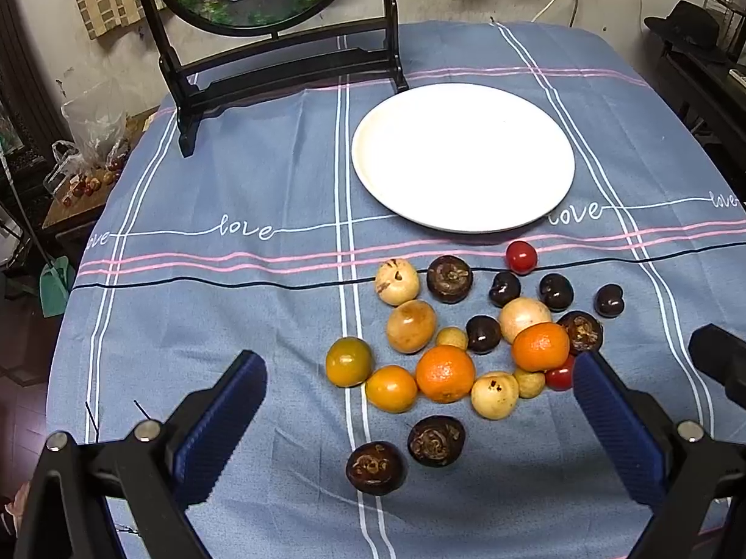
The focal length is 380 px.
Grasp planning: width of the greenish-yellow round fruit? 0.039 m.
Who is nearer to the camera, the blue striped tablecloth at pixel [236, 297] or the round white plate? The blue striped tablecloth.
